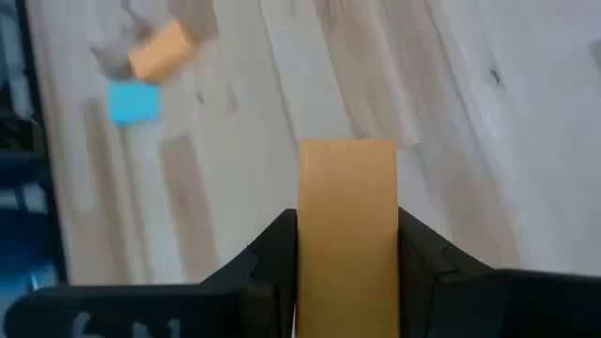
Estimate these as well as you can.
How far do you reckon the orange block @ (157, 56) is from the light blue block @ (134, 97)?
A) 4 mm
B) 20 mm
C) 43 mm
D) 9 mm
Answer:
C
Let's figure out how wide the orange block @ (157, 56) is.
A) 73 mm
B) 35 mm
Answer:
B
